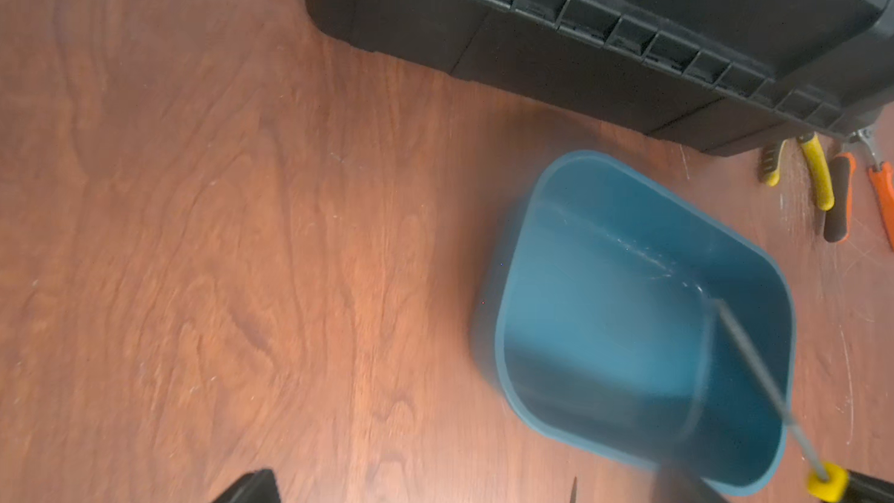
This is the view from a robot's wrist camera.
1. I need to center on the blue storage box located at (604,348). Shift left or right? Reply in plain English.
For alignment with the blue storage box located at (604,348), the direction of travel is right.
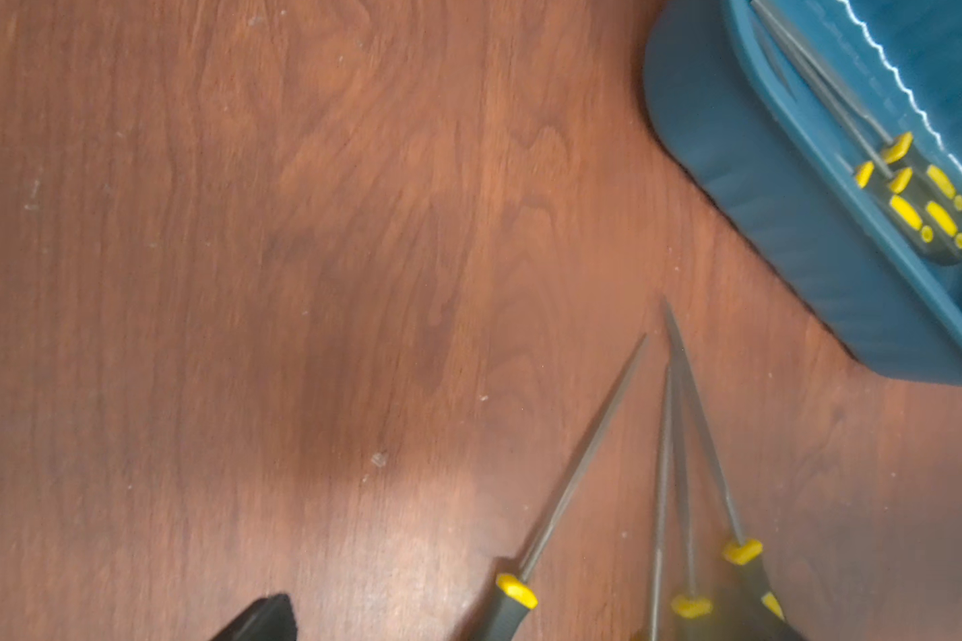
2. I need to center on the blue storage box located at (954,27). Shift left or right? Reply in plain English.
For alignment with the blue storage box located at (954,27), the direction of travel is right.
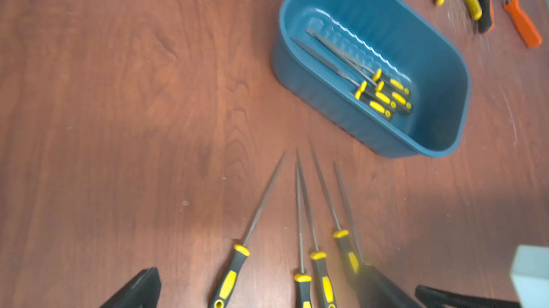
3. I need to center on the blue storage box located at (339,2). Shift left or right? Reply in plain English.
For alignment with the blue storage box located at (339,2), the direction of travel is right.
